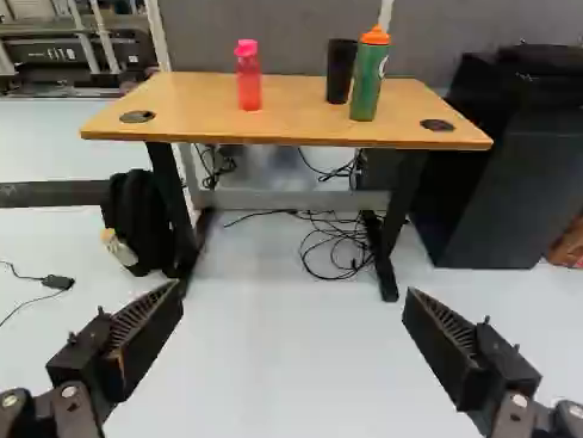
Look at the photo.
what is distance between the table at pixel (186, 108) and the green bottle at pixel (366, 86)
Round it.
0.5 m

What is the distance between the camera and the black cup at pixel (340, 72)? Round it.
0.8 m

Estimate depth: point (70, 128). Round it.
2.4 m

Is the green bottle at pixel (366, 86) or the table at pixel (186, 108) the nearer one?
The green bottle

Give me the range from the camera to point (302, 62). Round it.
1.2 m

What's nearer the camera in this picture, point (88, 79) or point (329, 236)?
Point (329, 236)

distance camera point (94, 55)
Round it.
2.7 m

Does point (5, 284) or point (16, 131) sit farther from the camera?
Point (16, 131)

